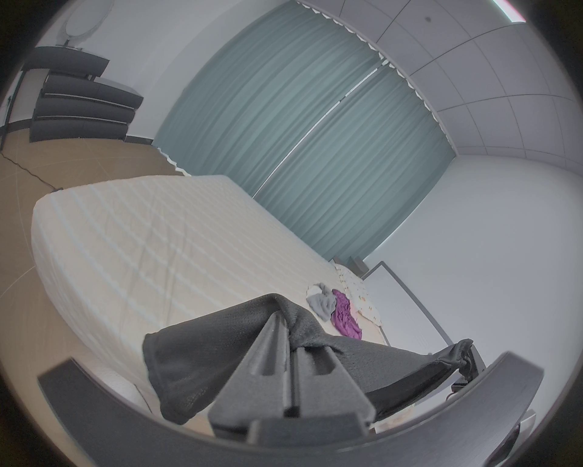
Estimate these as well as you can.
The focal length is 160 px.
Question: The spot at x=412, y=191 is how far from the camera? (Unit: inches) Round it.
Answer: 70 in

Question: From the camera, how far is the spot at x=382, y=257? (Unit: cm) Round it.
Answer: 184 cm

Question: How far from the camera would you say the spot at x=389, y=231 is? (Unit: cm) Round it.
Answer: 198 cm

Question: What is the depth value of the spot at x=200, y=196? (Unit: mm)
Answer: 805 mm

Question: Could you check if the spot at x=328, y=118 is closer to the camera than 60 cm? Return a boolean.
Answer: False

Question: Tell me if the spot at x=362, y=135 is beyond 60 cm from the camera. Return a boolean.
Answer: True

